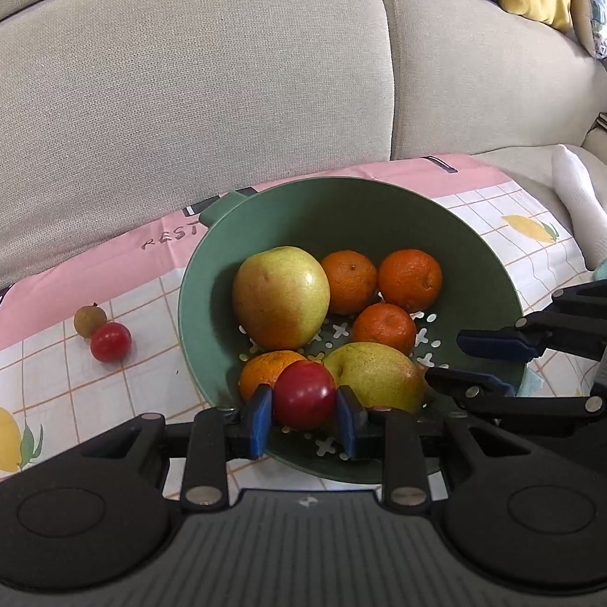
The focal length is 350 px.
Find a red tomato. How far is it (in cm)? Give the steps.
Pixel: (304, 397)
Endpoints: (304, 360), (304, 430)
Size in pixels = 430 − 360 = 70 px
True size ≈ 3.1 cm
Depth = focal length × true size ÷ size in pixels = 350 × 3.1 ÷ 70 = 15.5 cm
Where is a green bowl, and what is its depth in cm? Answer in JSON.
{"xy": [322, 215], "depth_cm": 24.4}
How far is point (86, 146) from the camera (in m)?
0.263
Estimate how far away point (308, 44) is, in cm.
30.4
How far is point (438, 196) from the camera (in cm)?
36.7
